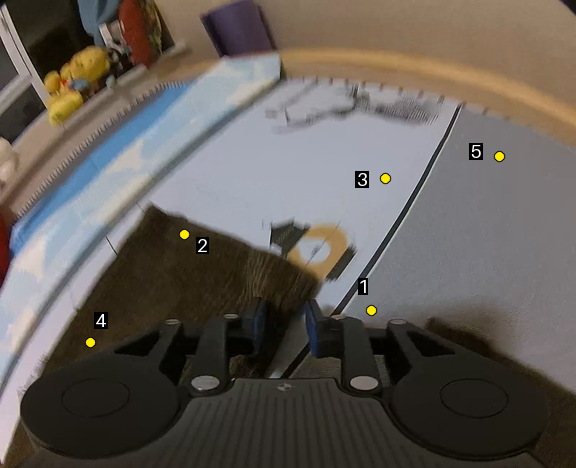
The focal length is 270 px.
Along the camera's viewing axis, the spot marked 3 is 25 centimetres out.
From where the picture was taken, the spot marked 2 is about 27 centimetres away.
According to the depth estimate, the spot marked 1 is 18 centimetres from the camera.
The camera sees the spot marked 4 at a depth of 22 centimetres.
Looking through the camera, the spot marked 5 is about 22 centimetres away.
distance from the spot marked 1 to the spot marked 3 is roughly 14 centimetres
